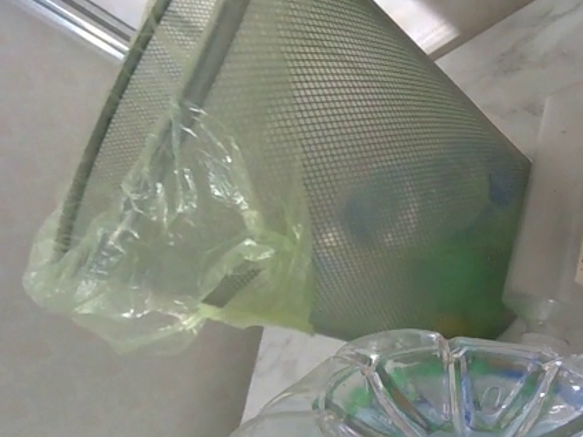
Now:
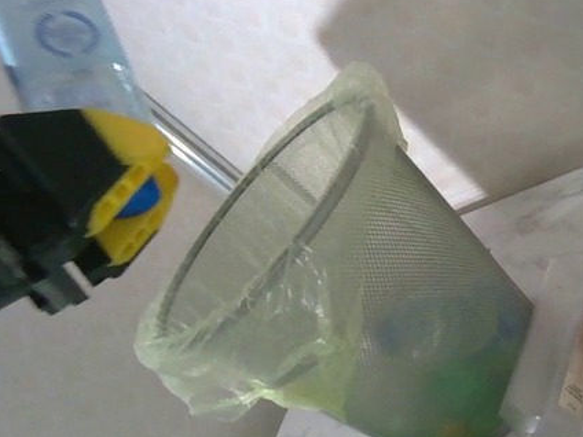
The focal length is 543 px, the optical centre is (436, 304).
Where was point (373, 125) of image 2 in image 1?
out of view
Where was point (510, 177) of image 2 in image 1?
[485, 4]
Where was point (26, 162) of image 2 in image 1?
moved
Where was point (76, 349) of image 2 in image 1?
[5, 284]
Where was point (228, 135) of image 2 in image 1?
out of view
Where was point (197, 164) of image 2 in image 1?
[100, 39]
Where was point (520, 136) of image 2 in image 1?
out of view
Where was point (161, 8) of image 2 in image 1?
out of view
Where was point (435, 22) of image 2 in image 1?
out of view
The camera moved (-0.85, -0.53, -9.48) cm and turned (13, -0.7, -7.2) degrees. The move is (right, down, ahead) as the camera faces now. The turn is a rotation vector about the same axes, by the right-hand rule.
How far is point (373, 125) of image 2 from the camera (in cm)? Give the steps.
Same point in image 1: out of view, so can't triangulate
Depth ≈ 38.6 cm
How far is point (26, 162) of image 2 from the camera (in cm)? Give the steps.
Same point in image 1: it moved, so can't triangulate
Depth ≈ 23.7 cm
